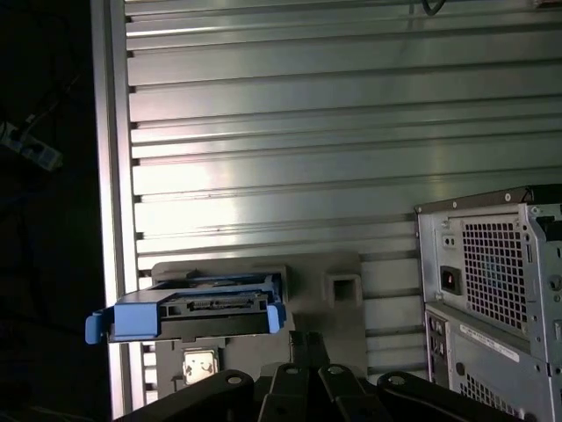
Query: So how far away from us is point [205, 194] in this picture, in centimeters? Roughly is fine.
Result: 37 cm
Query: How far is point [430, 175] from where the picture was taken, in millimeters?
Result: 374 mm
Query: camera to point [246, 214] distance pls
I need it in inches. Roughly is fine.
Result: 15 in
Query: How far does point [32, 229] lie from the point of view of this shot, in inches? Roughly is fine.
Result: 47 in
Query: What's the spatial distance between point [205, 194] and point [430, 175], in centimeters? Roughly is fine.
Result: 24 cm
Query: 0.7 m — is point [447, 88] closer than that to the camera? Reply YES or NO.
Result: YES
